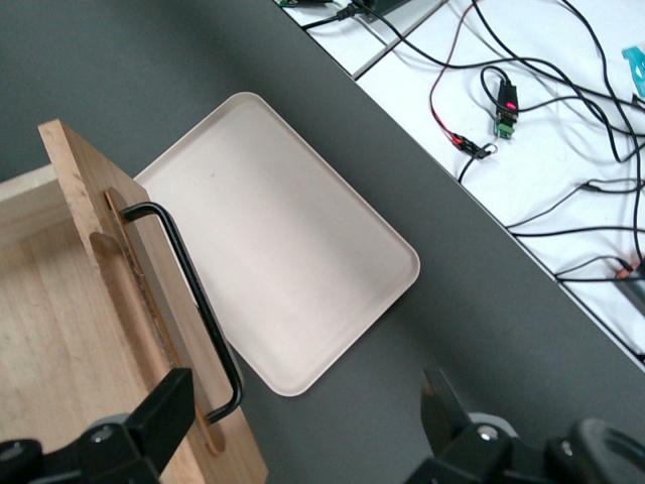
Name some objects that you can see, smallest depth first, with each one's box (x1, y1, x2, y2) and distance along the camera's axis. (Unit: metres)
1. wooden drawer: [0, 121, 267, 484], 0.328 m
2. beige rectangular tray: [136, 93, 419, 396], 0.548 m
3. black cable: [506, 178, 645, 229], 0.579 m
4. black cable connector: [453, 133, 493, 159], 0.586 m
5. black cable connector: [494, 79, 519, 139], 0.587 m

